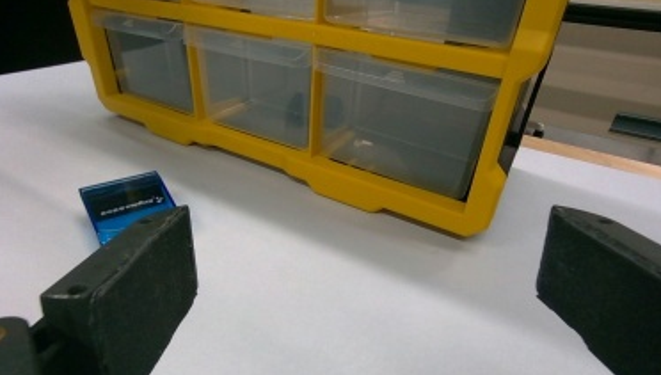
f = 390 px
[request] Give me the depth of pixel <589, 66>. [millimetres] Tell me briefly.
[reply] The depth of pixel <589, 66> is 1206 millimetres.
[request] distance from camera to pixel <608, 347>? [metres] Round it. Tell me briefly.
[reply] Pixel <608, 347> lies at roughly 0.08 metres from the camera.
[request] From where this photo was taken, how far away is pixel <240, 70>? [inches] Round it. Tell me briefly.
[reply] In this image, the depth of pixel <240, 70> is roughly 12 inches.
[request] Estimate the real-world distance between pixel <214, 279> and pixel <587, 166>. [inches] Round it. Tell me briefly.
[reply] The real-world distance between pixel <214, 279> and pixel <587, 166> is approximately 14 inches.
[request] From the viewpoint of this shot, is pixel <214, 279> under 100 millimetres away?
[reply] No.
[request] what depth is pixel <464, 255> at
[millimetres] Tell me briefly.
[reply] In this image, the depth of pixel <464, 255> is roughly 243 millimetres.
